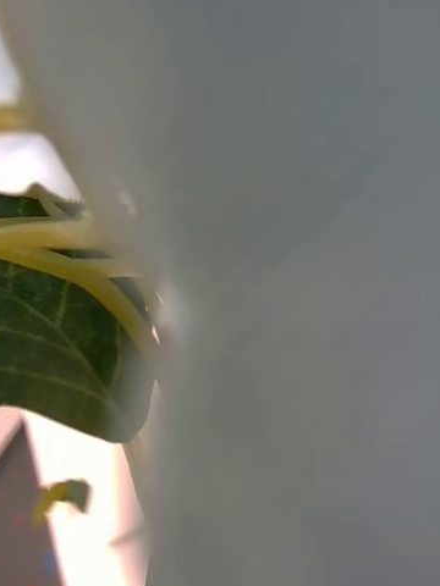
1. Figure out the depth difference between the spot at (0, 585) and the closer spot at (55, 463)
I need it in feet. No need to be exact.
4 ft
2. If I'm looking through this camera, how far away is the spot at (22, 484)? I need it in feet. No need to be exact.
8 ft
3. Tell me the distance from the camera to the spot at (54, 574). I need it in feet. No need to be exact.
6 ft
